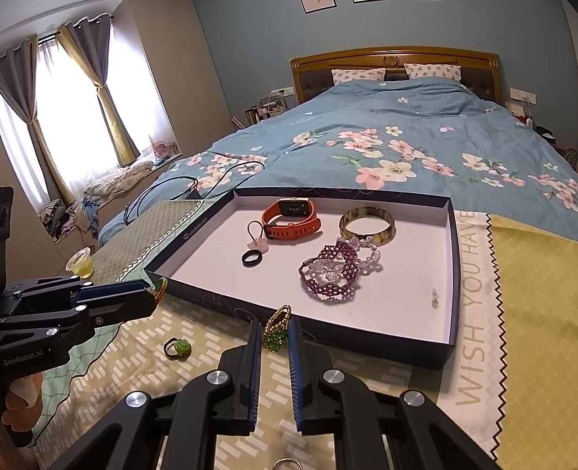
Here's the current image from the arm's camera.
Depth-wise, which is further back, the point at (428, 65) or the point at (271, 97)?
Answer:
point at (271, 97)
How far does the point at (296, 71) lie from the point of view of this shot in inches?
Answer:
82.7
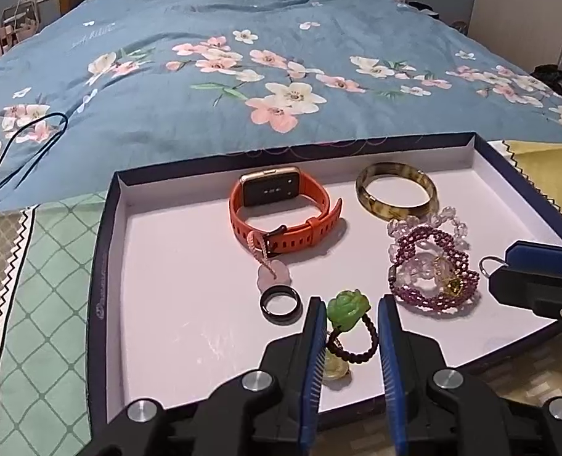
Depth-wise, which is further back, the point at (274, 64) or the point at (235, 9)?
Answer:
point at (235, 9)
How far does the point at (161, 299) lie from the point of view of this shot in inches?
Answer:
8.3
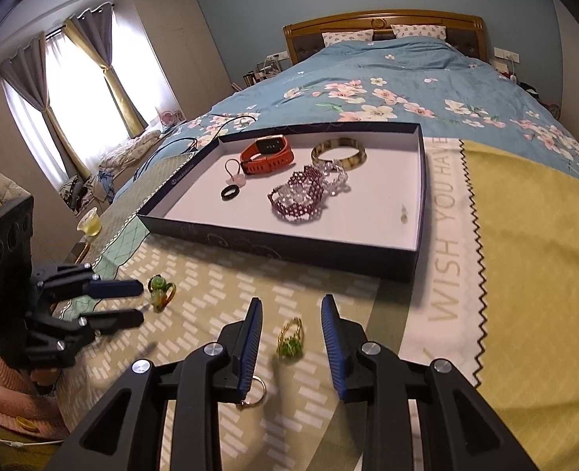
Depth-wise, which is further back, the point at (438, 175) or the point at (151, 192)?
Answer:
point at (151, 192)
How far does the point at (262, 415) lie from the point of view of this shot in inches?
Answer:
4.2
